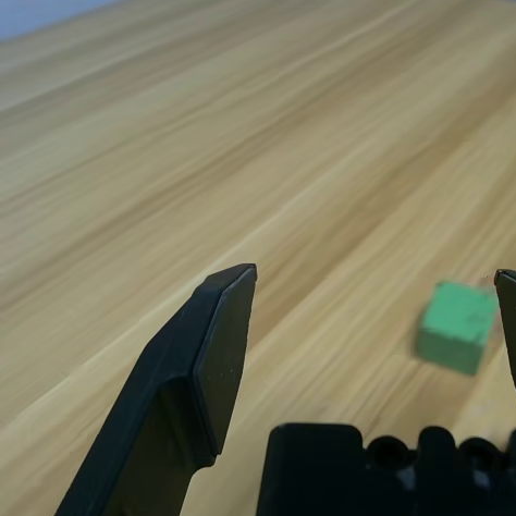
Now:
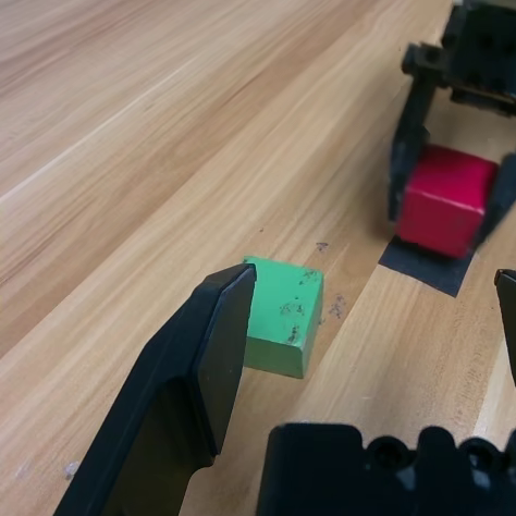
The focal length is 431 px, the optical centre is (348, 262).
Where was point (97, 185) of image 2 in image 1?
[312, 228]
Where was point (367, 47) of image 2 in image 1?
[514, 125]
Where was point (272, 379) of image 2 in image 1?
[450, 375]
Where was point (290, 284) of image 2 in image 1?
[473, 302]
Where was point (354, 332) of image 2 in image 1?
hidden
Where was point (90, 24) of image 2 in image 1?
[297, 113]
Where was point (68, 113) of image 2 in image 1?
[287, 176]
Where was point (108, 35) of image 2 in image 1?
[310, 120]
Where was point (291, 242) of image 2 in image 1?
[459, 276]
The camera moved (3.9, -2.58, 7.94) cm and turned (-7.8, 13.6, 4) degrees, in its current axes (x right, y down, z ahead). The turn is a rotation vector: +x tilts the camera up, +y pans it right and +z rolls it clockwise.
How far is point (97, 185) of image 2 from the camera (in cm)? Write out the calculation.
Match in image 1: (312, 228)
Lens distortion: small
Without the rotation = (312, 228) rotated by (7.8, -13.6, -4) degrees = (198, 171)
Parallax in x = 198 − 97 = 101 px
Pixels from centre = 198 − 348 = -150 px
Depth = (focal length × move right − pixels from centre × move ahead) ÷ parallax = (431 × 3.9 − (-150) × 7.94) ÷ 101 = (1680.9 − (-1191)) ÷ 101 = 2871.9 ÷ 101 = 28.4 cm
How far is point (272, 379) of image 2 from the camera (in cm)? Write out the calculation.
Match in image 1: (450, 375)
Lens distortion: small
Without the rotation = (450, 375) rotated by (7.8, -13.6, -4) degrees = (350, 308)
Parallax in x = 350 − 272 = 78 px
Pixels from centre = 350 − 348 = 2 px
Depth = (focal length × move right − pixels from centre × move ahead) ÷ parallax = (431 × 3.9 − 2 × 7.94) ÷ 78 = (1680.9 − 15.88) ÷ 78 = 1665.02 ÷ 78 = 21.3 cm
